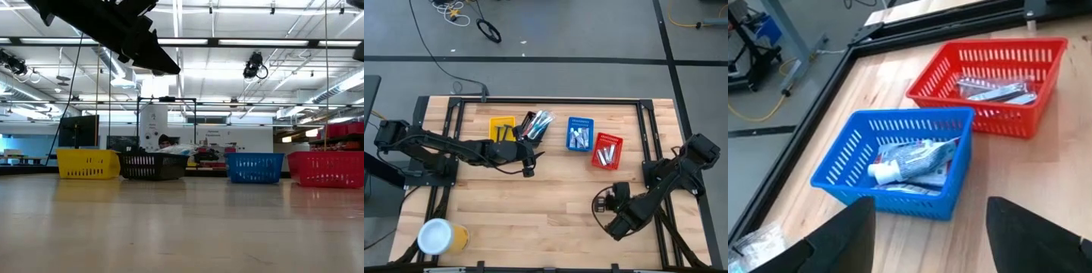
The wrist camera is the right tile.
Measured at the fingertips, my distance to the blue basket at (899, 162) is 260 mm.
